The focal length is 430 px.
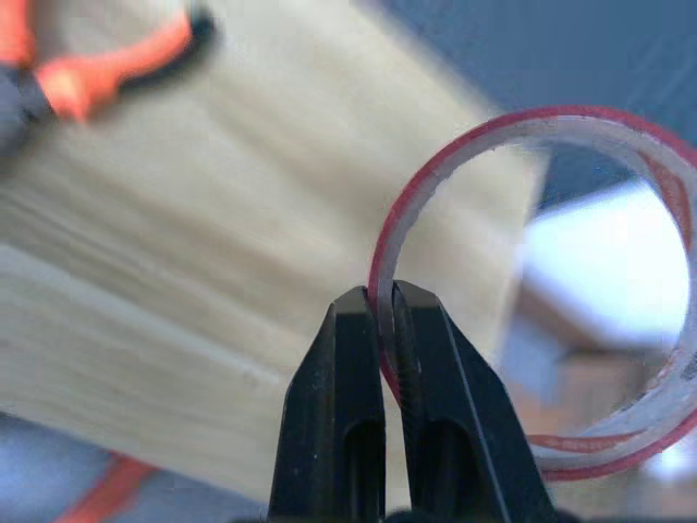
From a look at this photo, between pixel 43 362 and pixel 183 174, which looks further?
pixel 183 174

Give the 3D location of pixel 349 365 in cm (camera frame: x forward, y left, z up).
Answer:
(7.0, -0.1, -1.7)

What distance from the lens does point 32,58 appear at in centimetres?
17.8

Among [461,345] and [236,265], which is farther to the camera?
[236,265]

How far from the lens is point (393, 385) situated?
0.287 feet

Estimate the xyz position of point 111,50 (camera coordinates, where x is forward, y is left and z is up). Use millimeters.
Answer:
(195, 106, 97)

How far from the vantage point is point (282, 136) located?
9.36 inches

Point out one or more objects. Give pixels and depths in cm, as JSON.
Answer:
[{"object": "thin red tape", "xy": [523, 118], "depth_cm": 8.7}]

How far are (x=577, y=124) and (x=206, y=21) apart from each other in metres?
0.20

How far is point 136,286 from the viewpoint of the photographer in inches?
7.42

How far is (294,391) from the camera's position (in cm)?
6.8

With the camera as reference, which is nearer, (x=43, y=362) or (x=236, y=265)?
(x=43, y=362)

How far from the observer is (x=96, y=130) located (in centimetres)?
18.9

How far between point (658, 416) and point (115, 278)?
19.2 centimetres

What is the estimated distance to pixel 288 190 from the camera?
0.23 metres

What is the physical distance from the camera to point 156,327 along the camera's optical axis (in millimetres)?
190

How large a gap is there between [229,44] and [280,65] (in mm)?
30

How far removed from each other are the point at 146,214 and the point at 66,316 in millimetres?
54
